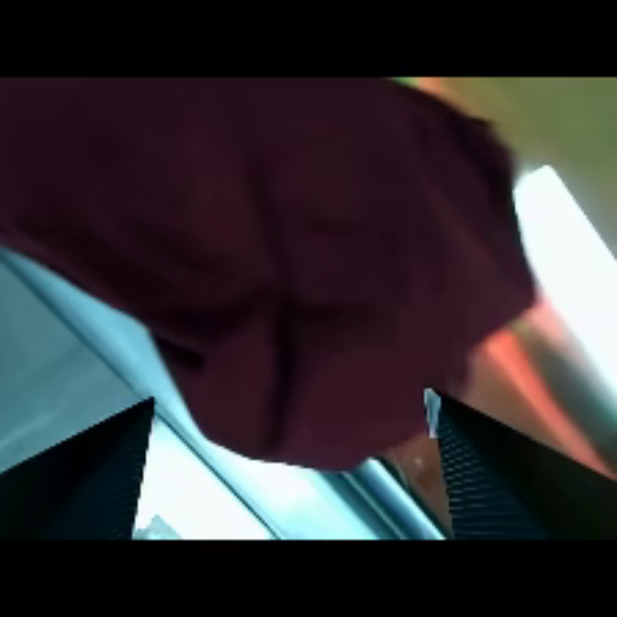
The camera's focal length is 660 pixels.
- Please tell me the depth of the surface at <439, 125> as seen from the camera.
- approximately 0.318 m
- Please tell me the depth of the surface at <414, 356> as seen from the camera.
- approximately 0.344 m
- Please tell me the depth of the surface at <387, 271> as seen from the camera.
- approximately 0.333 m
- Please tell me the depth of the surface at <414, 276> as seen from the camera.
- approximately 0.334 m
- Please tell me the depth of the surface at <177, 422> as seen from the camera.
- approximately 0.354 m
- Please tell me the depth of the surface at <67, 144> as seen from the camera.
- approximately 0.321 m
